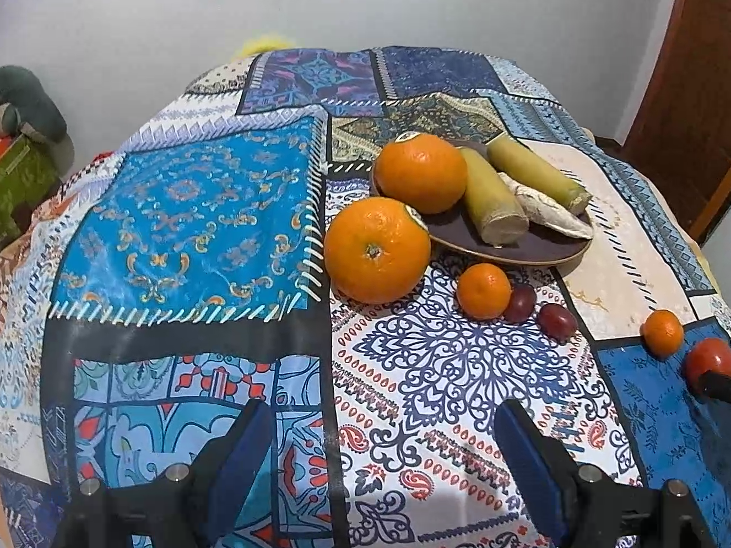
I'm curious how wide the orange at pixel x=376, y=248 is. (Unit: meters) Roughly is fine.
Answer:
Just about 0.06 meters.
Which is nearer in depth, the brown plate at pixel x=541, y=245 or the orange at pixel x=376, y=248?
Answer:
The nearer one is the orange.
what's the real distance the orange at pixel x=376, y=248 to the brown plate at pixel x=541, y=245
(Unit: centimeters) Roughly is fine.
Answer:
approx 14 centimeters
